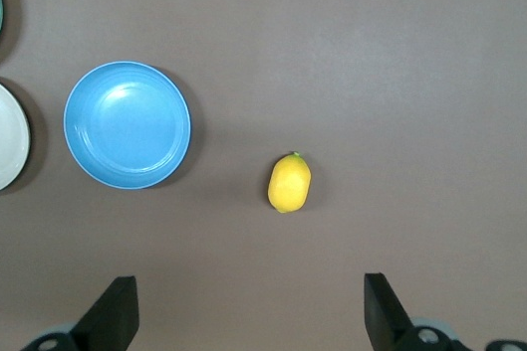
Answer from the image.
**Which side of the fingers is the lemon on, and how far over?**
right by 0.032m

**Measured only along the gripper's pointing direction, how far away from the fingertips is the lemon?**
0.387m

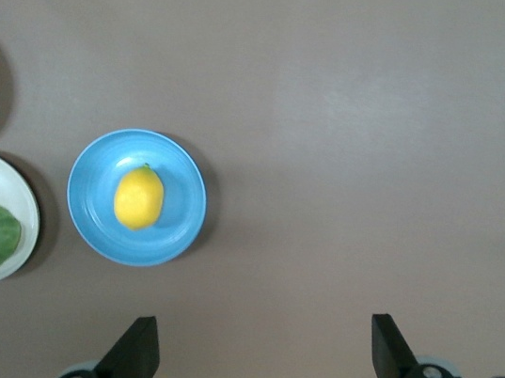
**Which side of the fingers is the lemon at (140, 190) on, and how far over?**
left by 0.189m

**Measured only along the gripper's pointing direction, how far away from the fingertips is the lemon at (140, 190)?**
0.334m

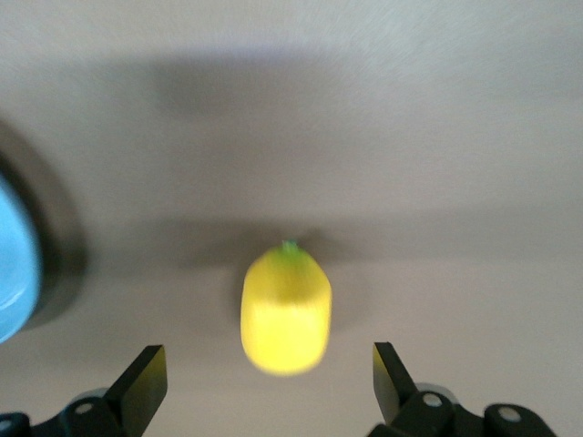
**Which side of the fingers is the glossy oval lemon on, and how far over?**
right by 0.007m

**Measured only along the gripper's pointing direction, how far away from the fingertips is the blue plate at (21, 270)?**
0.105m

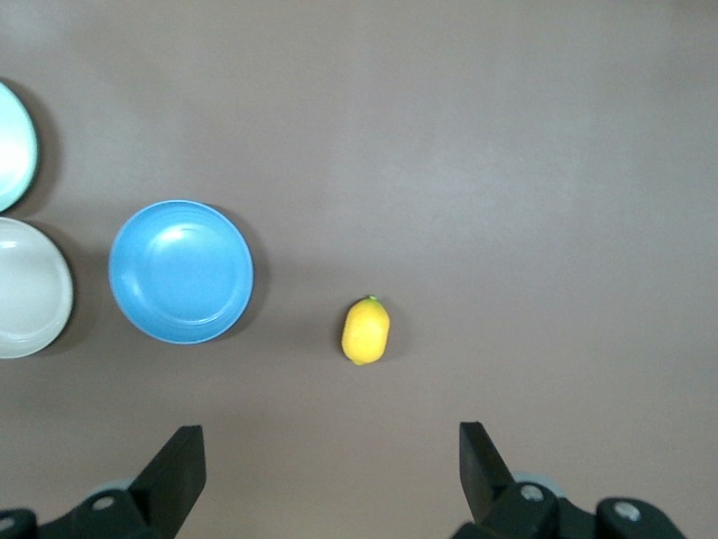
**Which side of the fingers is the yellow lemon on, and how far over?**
right by 0.019m

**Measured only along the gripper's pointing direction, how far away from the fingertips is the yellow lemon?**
0.385m

